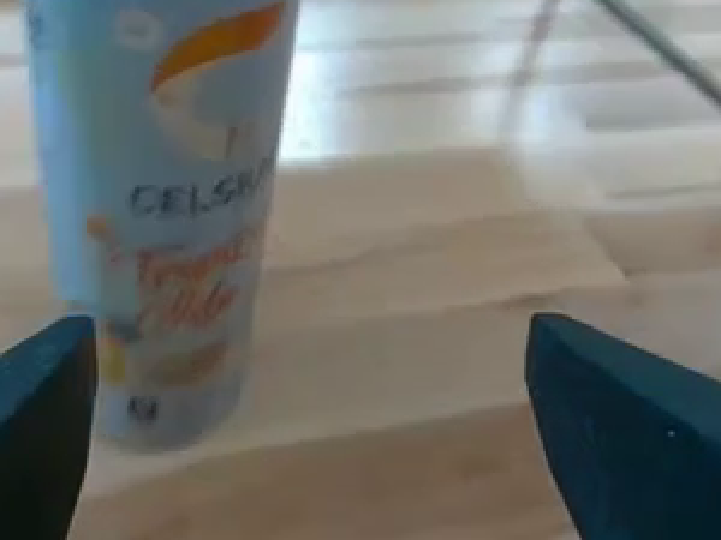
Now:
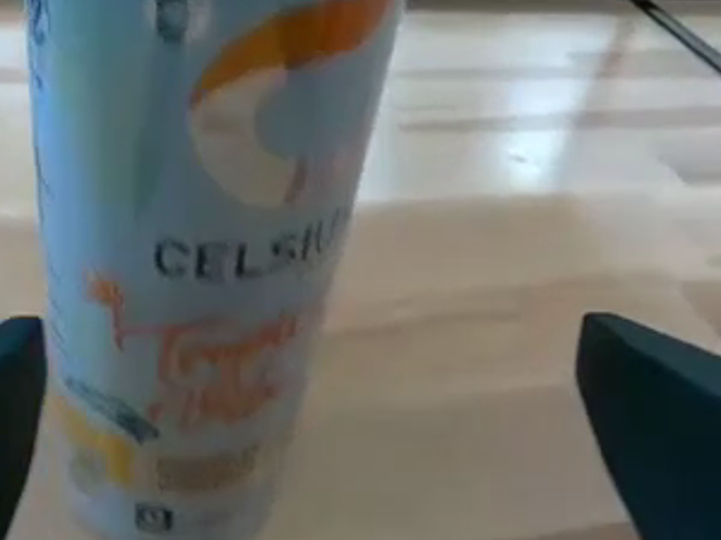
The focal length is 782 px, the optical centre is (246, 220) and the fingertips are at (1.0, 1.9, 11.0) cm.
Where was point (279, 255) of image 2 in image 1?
[221, 193]
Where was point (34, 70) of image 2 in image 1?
[34, 71]
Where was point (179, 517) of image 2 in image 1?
[162, 406]
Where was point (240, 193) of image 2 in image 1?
[190, 151]
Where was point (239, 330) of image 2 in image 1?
[197, 251]
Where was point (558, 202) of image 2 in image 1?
[483, 152]
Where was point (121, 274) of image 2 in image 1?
[106, 214]
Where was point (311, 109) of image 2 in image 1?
[234, 90]
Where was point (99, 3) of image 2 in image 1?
[82, 27]
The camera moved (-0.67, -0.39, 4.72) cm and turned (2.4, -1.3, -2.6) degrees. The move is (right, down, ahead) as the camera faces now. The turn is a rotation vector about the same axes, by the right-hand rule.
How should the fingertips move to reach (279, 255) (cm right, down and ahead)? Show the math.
In image 1: (221, 193)
Lens distortion: small
Corrected for the turn = (221, 193) rotated by (-2.4, 1.3, 2.6) degrees = (239, 225)
Shift in x = 239 - 279 = -40 px
Pixels from centre = 239 - 246 = -7 px
Depth = (focal length * move right - pixels from centre * move ahead) / shift = (782 * (-0.67) - (-7) * 4.72) / (-40) = (-523.94 - (-33.04)) / (-40) = -490.9 / (-40) = 12.3 cm
Right of the camera = (x - centre x) * depth / focal length = (279 - 246) * 12.3 / 782 = 0.5 cm
Down from the camera = (y - centre y) * depth / focal length = (255 - 220) * 12.3 / 782 = 0.6 cm
Offset = (right, down, depth) - fingertips = (0.5, 0.6, 12.3) - (1.0, 1.9, 11.0) = (-0.5, -1.3, 1.3) cm
Would closing now pinch that exact spot? no
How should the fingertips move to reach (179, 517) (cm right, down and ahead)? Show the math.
In image 1: (162, 406)
Lens distortion: small
Corrected for the turn = (162, 406) rotated by (-2.4, 1.3, 2.6) degrees = (170, 437)
Shift in y = 437 - 517 = -80 px
Pixels from centre = 437 - 220 = 217 px
Depth = (focal length * move down - pixels from centre * move ahead) / shift = (782 * (-0.39) - 217 * 4.72) / (-80) = (-304.98 - 1024.24) / (-80) = -1329.22 / (-80) = 16.6 cm
Right of the camera = (x - centre x) * depth / focal length = (179 - 246) * 16.6 / 782 = -1.4 cm
Down from the camera = (y - centre y) * depth / focal length = (517 - 220) * 16.6 / 782 = 6.3 cm
Offset = (right, down, depth) - fingertips = (-1.4, 6.3, 16.6) - (1.0, 1.9, 11.0) = (-2.4, 4.4, 5.6) cm
Would closing now pinch that exact spot? no
